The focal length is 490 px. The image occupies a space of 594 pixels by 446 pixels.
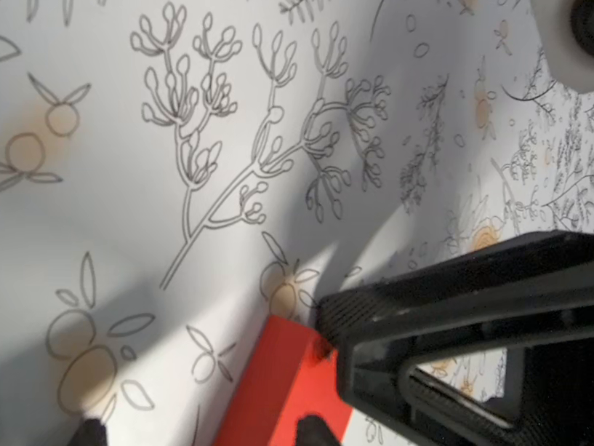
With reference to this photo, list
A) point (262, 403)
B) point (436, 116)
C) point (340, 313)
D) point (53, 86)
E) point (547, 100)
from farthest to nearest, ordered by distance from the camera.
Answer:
1. point (547, 100)
2. point (436, 116)
3. point (340, 313)
4. point (262, 403)
5. point (53, 86)

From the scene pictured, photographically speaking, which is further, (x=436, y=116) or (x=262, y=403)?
(x=436, y=116)

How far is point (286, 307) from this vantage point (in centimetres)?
14.0

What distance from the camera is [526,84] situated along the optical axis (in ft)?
0.886

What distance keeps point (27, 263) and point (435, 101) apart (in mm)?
159

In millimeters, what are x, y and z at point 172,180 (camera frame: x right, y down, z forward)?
(-28, -9, 105)

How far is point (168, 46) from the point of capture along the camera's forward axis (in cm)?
9.9

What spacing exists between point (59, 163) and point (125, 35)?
0.091 feet

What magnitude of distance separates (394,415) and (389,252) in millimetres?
66

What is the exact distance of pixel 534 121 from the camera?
0.931 ft

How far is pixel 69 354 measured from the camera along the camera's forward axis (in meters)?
0.091

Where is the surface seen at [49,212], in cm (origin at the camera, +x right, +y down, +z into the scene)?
(-4.5, -0.1, 8.4)

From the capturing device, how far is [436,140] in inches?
7.88

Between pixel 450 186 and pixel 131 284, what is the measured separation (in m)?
0.149

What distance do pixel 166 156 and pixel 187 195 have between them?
0.033ft

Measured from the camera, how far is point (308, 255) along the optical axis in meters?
0.146

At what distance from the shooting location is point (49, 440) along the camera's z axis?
0.294ft

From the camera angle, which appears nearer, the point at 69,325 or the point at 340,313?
the point at 69,325

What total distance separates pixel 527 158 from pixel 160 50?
9.14 inches

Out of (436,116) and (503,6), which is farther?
(503,6)

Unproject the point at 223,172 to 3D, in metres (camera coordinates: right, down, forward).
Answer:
(-0.018, -0.012, 0.116)

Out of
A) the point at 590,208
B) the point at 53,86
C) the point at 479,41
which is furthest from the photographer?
the point at 590,208

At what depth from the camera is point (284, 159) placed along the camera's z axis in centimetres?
13.3
